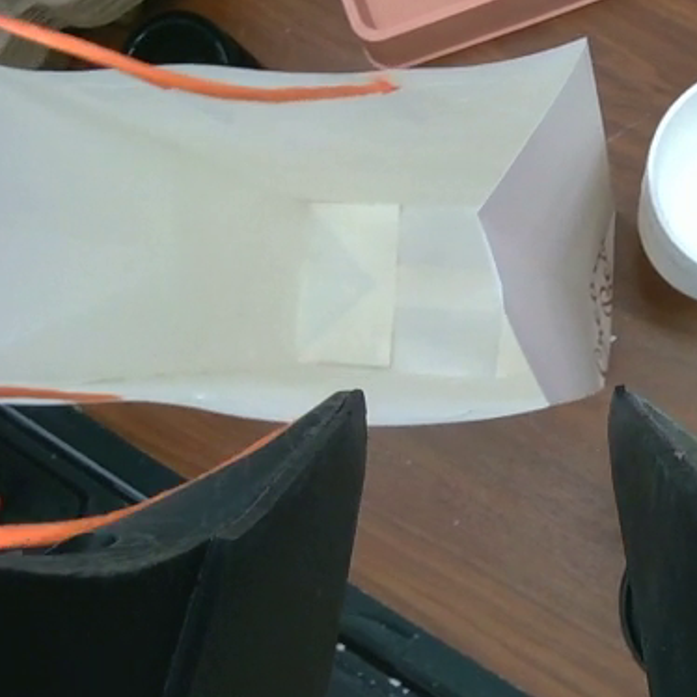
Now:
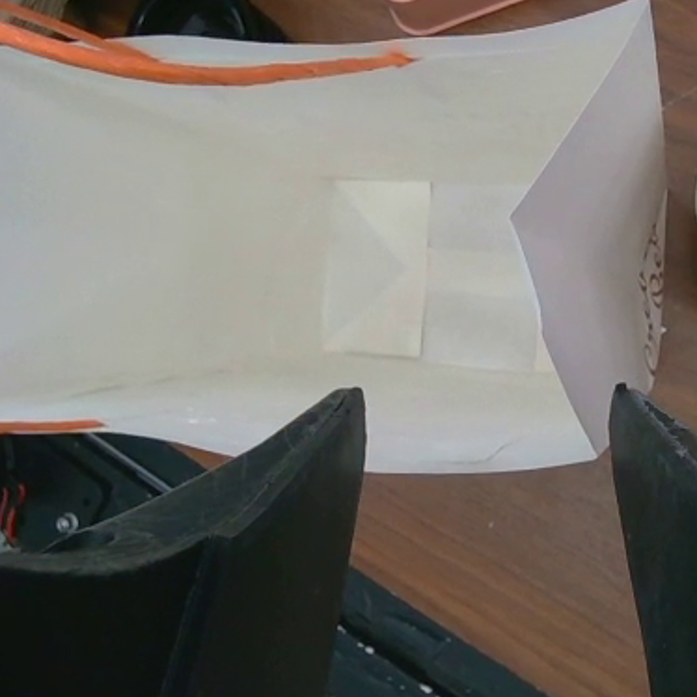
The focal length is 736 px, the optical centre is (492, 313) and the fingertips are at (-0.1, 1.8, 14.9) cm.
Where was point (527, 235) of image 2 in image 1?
[494, 238]
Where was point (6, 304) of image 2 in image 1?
[23, 304]
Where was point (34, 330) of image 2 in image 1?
[45, 329]
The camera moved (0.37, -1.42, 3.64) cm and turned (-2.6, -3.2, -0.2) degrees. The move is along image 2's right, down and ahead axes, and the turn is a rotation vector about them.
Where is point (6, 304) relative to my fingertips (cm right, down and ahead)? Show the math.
Match in image 1: (23, 304)
Lens distortion: small
Without the rotation = (23, 304) rotated by (2.6, 3.2, 0.2) degrees = (78, 270)
Disparity in x = 78 - 6 = 72 px
Pixels from centre = 78 - 492 = -414 px
Depth = (focal length × move right - pixels from centre × move ahead) / disparity = (736 × 0.37 - (-414) × 3.64) / 72 = (272.32 - (-1506.96)) / 72 = 1779.28 / 72 = 24.7 cm
Right of the camera ≈ -16.5 cm
Down from the camera ≈ -0.3 cm
From the fingertips = (right, down, depth) - fingertips = (-16.5, -0.3, 24.7) - (-0.1, 1.8, 14.9) = (-16.4, -2.1, 9.8) cm
Between the fingers? no
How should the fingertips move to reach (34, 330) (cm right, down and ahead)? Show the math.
Match in image 1: (45, 329)
Lens distortion: small
Without the rotation = (45, 329) rotated by (2.6, 3.2, 0.2) degrees = (99, 294)
Disparity in x = 99 - 34 = 65 px
Pixels from centre = 99 - 492 = -393 px
Depth = (focal length × move right - pixels from centre × move ahead) / disparity = (736 × 0.37 - (-393) × 3.64) / 65 = (272.32 - (-1430.52)) / 65 = 1702.84 / 65 = 26.2 cm
Right of the camera ≈ -16.5 cm
Down from the camera ≈ 0.6 cm
From the fingertips = (right, down, depth) - fingertips = (-16.5, 0.6, 26.2) - (-0.1, 1.8, 14.9) = (-16.4, -1.2, 11.3) cm
Between the fingers? no
